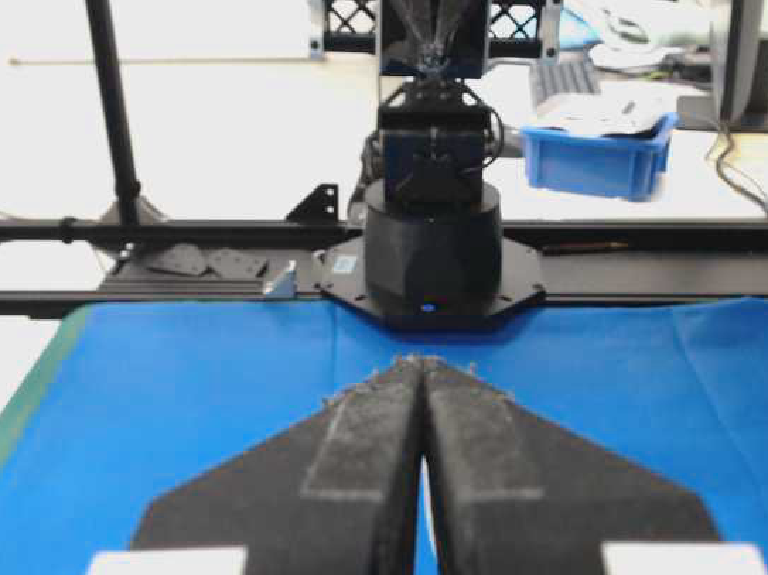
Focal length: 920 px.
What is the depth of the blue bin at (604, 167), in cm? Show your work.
True size ~ 16.8 cm
Edges: (526, 169), (666, 155)
Size in pixels = sqrt((666 - 526)**2 + (169 - 155)**2) = 141 px
Depth = focal length * true size / size in pixels = 920 * 16.8 / 141 = 109.6 cm
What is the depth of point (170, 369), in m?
0.706
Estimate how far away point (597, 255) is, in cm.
87.0
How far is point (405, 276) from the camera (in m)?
0.741
